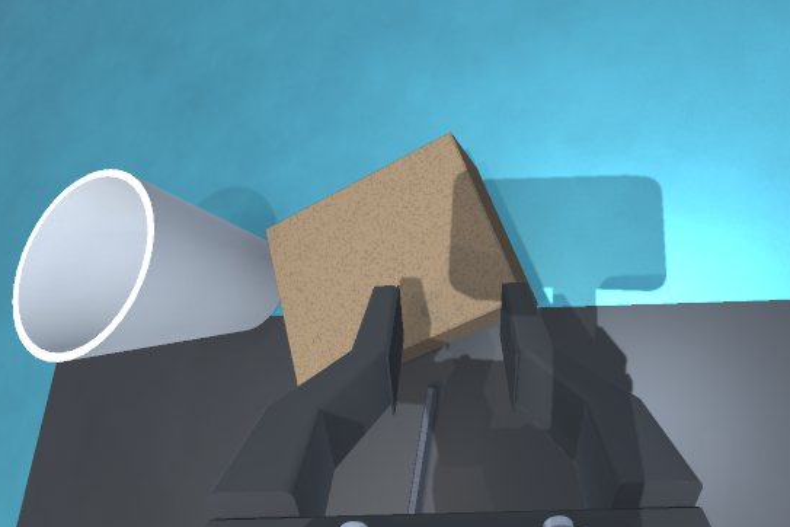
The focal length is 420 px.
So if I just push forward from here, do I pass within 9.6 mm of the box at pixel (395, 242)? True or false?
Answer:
False.
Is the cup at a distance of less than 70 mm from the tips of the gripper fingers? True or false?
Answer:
False.
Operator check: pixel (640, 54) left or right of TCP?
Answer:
Right.
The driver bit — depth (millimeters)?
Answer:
174 mm.
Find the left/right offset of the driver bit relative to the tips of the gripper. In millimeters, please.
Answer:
12 mm to the left.
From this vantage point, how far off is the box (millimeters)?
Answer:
161 mm.
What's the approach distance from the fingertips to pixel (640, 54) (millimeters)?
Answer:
102 mm.
